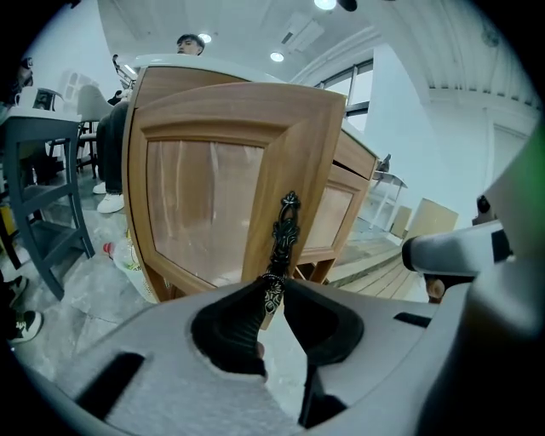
Operator: the depth at pixel (319, 223)? Answer in millimeters.
Robot: 334 mm
Operator: I'd like to know the distance between pixel (383, 140) and pixel (324, 241). Answer in millimeters.
Robot: 2842 mm
Operator: From where this photo was taken, how far away is pixel (360, 117)? Answer in millimeters.
Robot: 2444 mm
Operator: Let me know the depth of pixel (342, 155). Answer in millimeters.
Robot: 262 mm
Operator: In the actual world, pixel (355, 172) is how far from pixel (363, 118)? Answer in millimeters.
Robot: 3753 mm
Operator: how far away is pixel (383, 140) from the camera in this shot
Answer in millimeters.
Robot: 1777 mm
